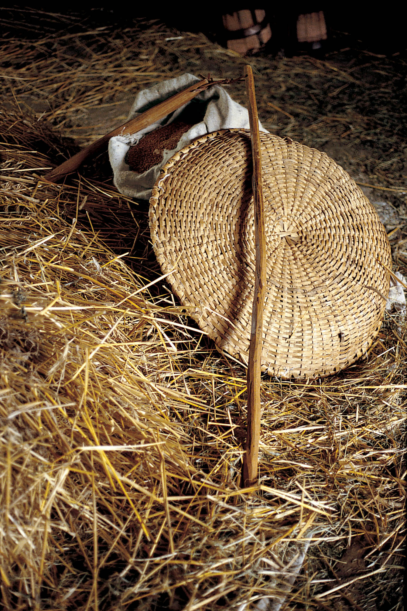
Range to the large woven straw basket @ (298, 252)?
1.39 meters.
What's the distance to the wooden stick leaning on basket @ (257, 297) from the camera position?
1.19 meters.
Estimate the distance from the camera to the point at (396, 292).
1.64 meters.
I'd like the distance from the camera to the white cloth sack @ (151, 97).
1.59 meters.
When you look at this picture and think about how far things are from the camera, which would you say is nearer, the point at (287, 405) or the point at (67, 331)?
The point at (67, 331).
